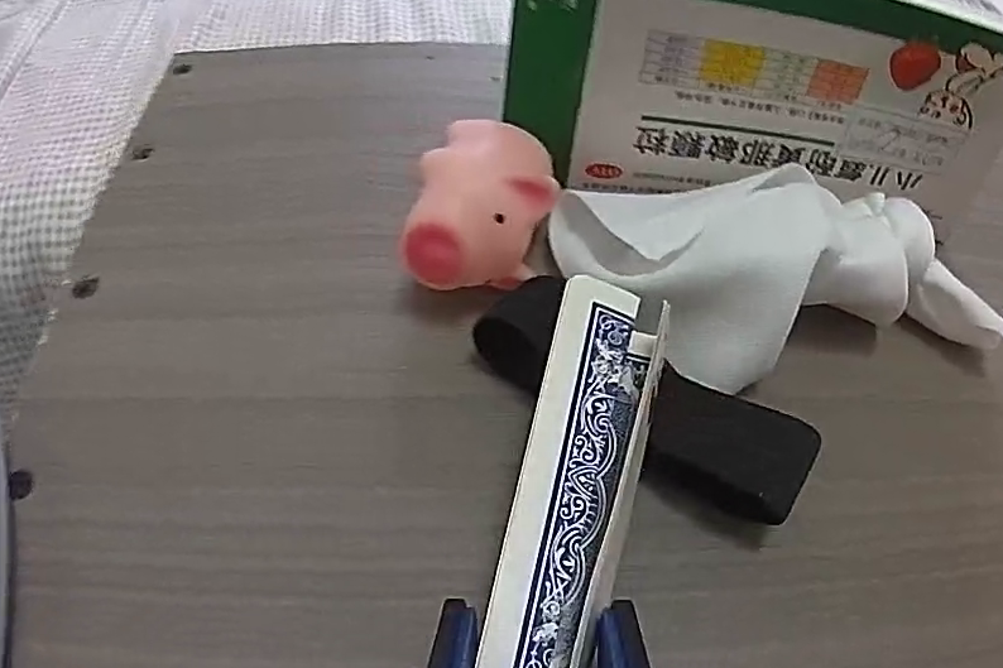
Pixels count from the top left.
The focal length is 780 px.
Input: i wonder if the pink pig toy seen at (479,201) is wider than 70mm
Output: no
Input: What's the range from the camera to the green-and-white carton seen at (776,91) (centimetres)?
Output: It's about 17.6cm away.
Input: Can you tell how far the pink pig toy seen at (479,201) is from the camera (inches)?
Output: I'd say 6.4in.
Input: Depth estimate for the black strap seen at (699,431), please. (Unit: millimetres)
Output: The camera is 153mm from the black strap seen at (699,431).
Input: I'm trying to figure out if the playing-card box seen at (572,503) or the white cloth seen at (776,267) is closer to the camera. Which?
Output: The playing-card box, it seems.
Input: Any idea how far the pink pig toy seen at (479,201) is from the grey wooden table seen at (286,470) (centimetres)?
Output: Close to 7.0cm.
